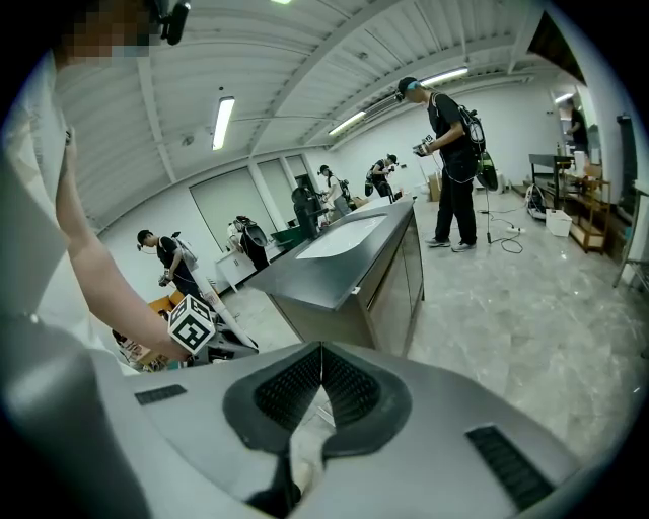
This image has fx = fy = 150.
Prompt: The table at [346, 274] — depth? (in feet) No need to be exact.
Response: Approximately 1 ft.

Prompt: For this photo, is point [308, 171] or point [188, 234] closer to the camera?
Response: Point [188, 234] is closest.

Prompt: Camera-to-point [279, 219] range? (in feet) No need to be exact.
Response: Close to 12 ft.

Prompt: Tell me which of point [204, 254] and point [308, 155] sits nearer to the lens.
Response: Closer: point [204, 254]

Prompt: What's the distance from my viewpoint to point [362, 150]? (in feet) No need to be exact.
Response: Around 13 ft.

Prompt: Please compute the straight-line distance between the table at [346, 274] and point [434, 290]. (in feet) No need to be exact.
Response: Roughly 4 ft in a straight line.

